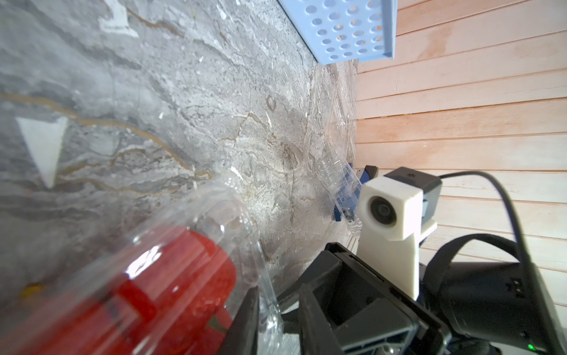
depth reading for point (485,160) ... 18.2 in
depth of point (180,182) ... 3.8 in
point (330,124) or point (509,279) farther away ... Point (330,124)
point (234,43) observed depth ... 4.8 in
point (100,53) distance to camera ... 2.7 in
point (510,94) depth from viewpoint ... 16.8 in
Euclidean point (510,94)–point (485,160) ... 5.3 in
